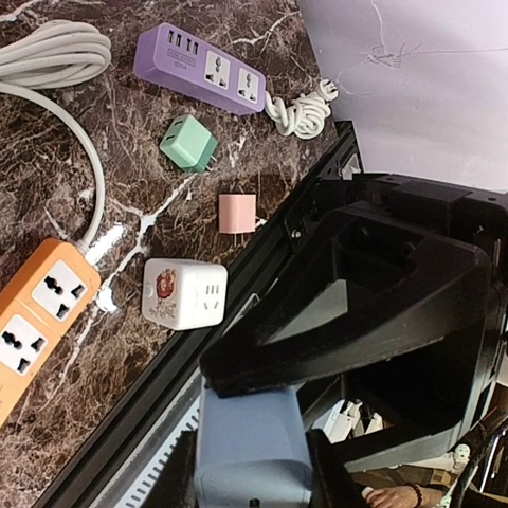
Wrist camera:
**What's the actual width across the white cube-shaped socket block? [millimeters] Tell me briefly.**
Close to 76 millimetres.

**From the camera's point of view, is the white cube-shaped socket block or the orange plastic power strip farther away? Tell me briefly.**
The farther one is the white cube-shaped socket block.

